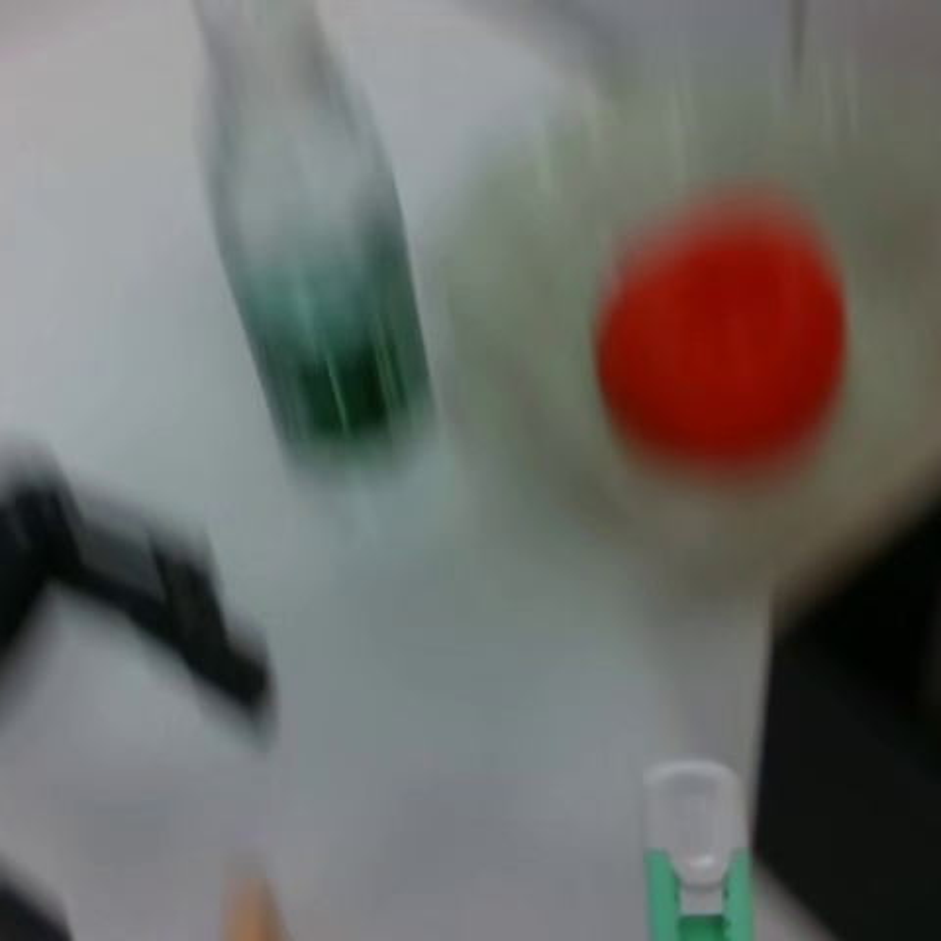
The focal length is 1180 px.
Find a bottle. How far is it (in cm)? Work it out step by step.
Position in the image: (302, 191)
Edges: (219, 238), (397, 200)
Apparent size = √((397 - 219)² + (238 - 200)²) = 182 px
Actual size ≈ 5.7 cm
Depth = focal length × actual size / apparent size = 1180 × 5.7 / 182 = 37.0 cm
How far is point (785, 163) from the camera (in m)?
0.46
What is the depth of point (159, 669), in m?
0.40
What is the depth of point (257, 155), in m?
0.34
